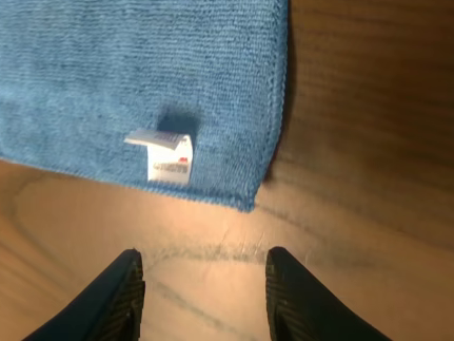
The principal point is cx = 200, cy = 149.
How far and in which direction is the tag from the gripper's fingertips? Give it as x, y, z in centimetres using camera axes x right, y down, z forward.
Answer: (-1.2, -3.6, 3.6)
